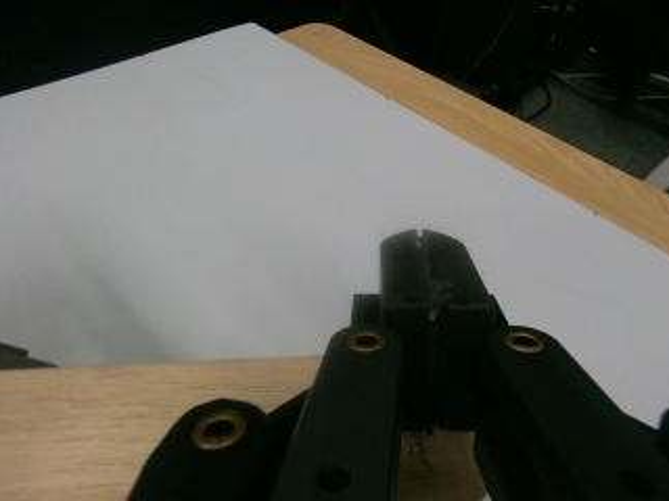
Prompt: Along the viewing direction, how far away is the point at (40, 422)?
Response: Its depth is about 9.0 cm.

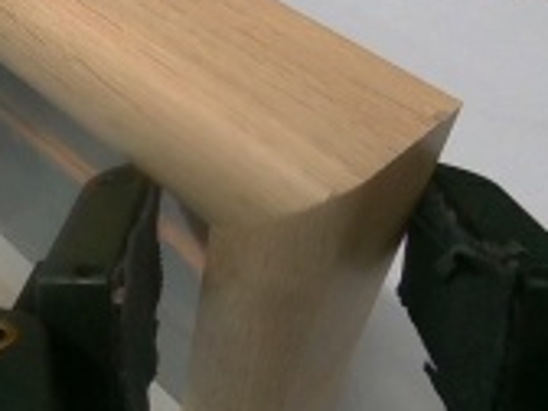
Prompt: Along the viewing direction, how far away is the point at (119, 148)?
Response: Its depth is about 8.3 cm.

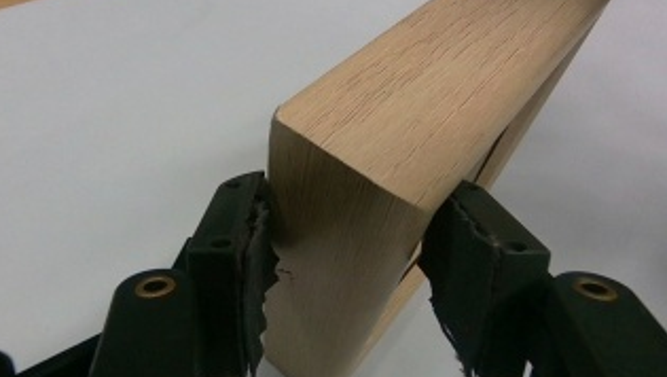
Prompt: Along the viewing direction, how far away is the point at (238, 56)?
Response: Its depth is about 28.1 cm.

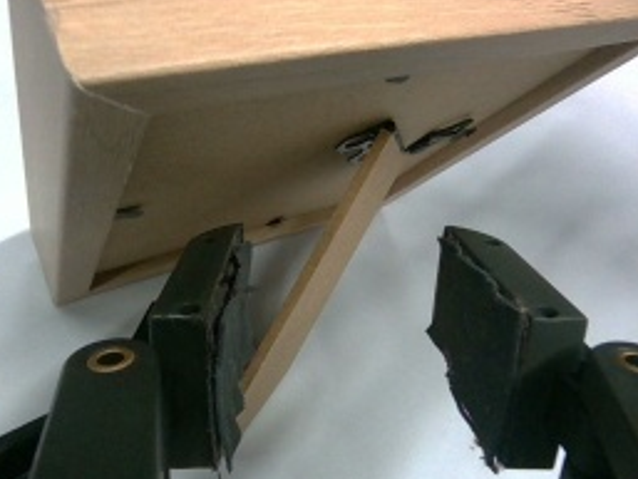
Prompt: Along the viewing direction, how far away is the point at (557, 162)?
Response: Its depth is about 26.2 cm.

